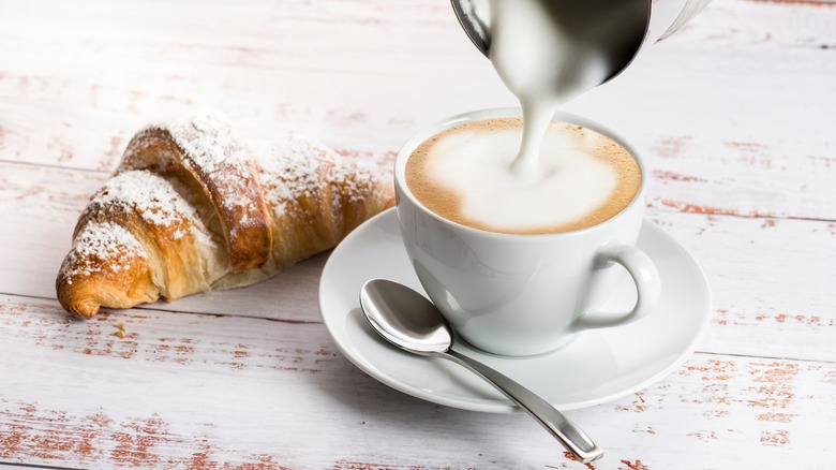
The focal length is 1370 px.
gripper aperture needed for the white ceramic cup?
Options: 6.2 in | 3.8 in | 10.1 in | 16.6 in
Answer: 3.8 in
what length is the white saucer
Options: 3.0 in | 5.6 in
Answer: 5.6 in
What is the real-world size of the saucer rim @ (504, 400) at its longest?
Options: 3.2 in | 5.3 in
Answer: 5.3 in
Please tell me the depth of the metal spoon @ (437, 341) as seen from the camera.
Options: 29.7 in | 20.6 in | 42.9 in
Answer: 20.6 in
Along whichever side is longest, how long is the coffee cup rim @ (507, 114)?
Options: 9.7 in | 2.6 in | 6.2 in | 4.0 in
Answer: 4.0 in
